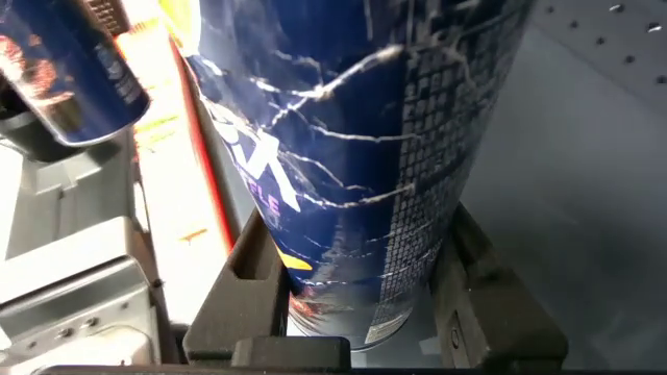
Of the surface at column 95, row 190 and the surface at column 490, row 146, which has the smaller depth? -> the surface at column 490, row 146
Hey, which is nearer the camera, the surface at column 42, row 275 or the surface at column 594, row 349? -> the surface at column 594, row 349
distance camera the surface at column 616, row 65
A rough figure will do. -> 0.25 m
